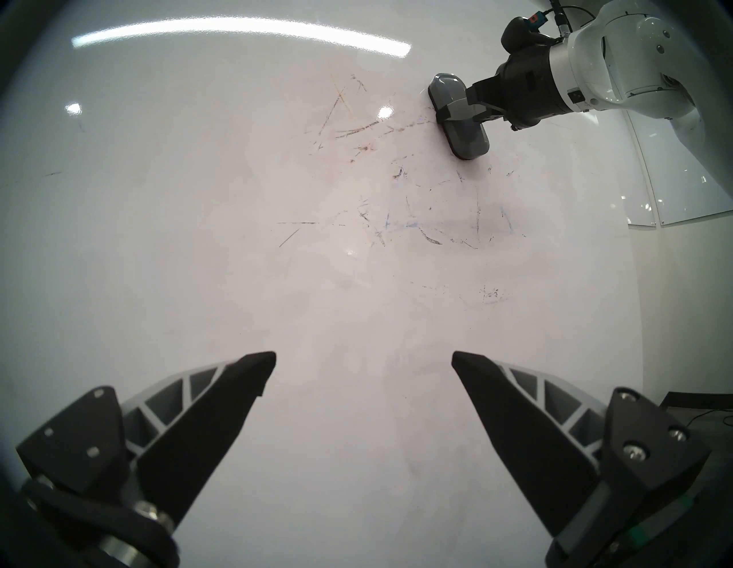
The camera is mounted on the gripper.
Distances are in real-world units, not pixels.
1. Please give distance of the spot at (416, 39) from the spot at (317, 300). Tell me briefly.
Close to 41.0 centimeters.
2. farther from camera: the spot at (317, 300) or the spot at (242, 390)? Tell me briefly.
the spot at (317, 300)
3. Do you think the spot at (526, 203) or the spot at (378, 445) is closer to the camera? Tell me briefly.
Closer: the spot at (378, 445)
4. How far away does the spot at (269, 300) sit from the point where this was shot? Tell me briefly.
Around 25.3 centimeters.
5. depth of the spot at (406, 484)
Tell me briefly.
Estimated at 28.2 centimeters.
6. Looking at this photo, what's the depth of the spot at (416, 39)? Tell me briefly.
36.5 centimeters from the camera.
